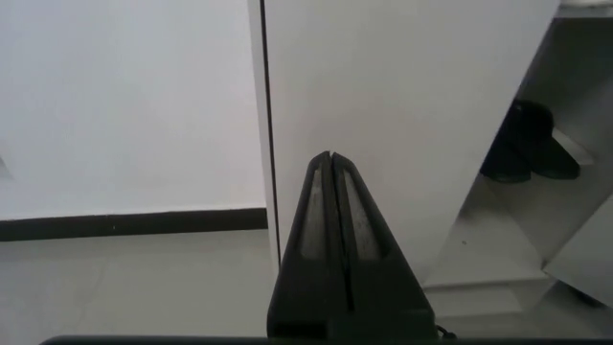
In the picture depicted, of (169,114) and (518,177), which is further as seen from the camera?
(169,114)

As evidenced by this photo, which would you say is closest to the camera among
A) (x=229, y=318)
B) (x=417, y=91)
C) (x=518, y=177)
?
(x=417, y=91)

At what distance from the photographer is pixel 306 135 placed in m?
0.29

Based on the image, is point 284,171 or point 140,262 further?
point 140,262

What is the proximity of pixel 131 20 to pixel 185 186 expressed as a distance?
33.0cm

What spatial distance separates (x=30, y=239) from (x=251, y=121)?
2.025 feet

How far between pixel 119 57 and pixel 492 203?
0.76 meters

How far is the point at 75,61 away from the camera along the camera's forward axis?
0.50 m

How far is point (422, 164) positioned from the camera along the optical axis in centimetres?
33.6

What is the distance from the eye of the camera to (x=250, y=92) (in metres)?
0.55

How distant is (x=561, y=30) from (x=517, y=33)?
38.3cm

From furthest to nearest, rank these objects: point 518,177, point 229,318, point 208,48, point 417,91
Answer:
point 229,318
point 208,48
point 518,177
point 417,91

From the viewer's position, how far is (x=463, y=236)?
608 mm

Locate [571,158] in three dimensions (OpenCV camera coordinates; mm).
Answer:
(375, -26, 437)

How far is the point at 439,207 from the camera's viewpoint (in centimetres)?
38.7

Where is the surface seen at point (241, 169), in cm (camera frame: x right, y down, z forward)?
(-13.2, -1.7, 65.9)

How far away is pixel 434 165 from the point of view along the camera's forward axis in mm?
339

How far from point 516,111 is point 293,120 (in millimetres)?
419

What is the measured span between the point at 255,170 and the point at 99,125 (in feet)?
0.98

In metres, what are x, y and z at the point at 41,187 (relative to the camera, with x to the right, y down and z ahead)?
(-0.552, 0.021, 0.655)

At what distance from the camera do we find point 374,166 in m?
0.33

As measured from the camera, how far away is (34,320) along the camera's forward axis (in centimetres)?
62.4

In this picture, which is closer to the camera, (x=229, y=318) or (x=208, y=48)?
(x=208, y=48)
